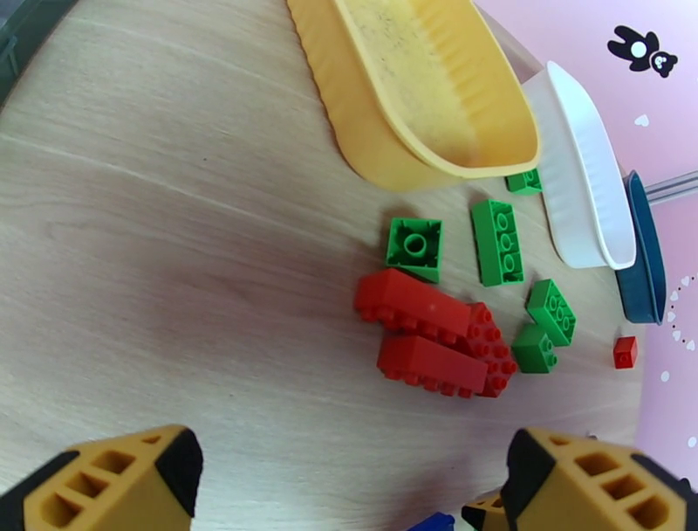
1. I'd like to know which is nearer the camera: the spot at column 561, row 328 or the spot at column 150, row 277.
the spot at column 150, row 277
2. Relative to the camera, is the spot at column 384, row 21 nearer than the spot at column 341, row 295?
no
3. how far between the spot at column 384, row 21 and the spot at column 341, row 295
~9.7 inches
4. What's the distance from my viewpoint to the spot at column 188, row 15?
~7.1 inches
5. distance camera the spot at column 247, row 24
~7.9 inches
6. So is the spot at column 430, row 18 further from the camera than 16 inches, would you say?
no
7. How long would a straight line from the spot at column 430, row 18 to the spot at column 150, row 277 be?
~12.5 inches
